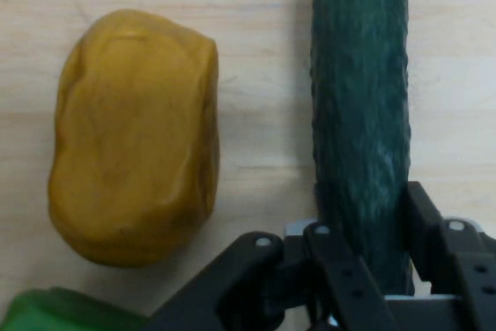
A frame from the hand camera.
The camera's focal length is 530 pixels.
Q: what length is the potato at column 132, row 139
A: 92 mm.
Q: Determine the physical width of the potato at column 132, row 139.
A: 59 mm.
